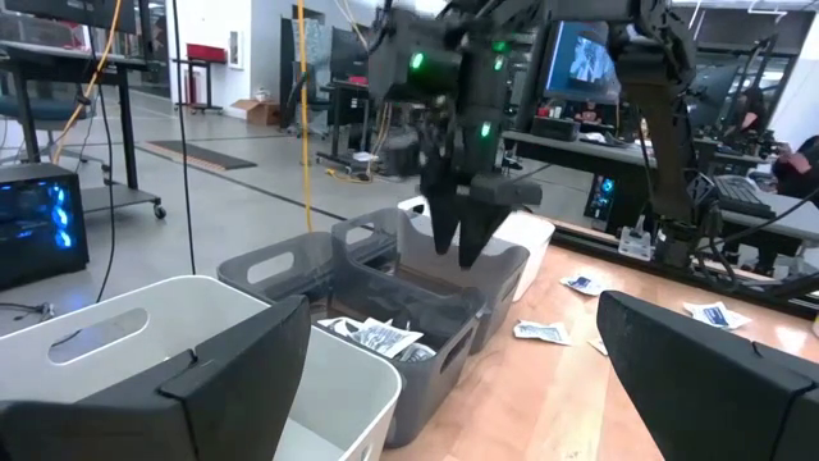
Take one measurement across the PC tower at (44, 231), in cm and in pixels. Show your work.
True size ~ 47.8 cm
Endpoints: (44, 164), (44, 277)
Size in the image = 277 - 164 = 113 px
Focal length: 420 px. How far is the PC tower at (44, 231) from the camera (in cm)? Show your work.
Depth = focal length * true size / size in the image = 420 * 47.8 / 113 = 177.7 cm
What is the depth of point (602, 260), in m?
0.69
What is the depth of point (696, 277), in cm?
64.9
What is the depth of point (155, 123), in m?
4.56
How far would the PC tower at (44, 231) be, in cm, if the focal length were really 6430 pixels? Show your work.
Depth = focal length * true size / size in the image = 6430 * 47.8 / 113 = 2719.9 cm
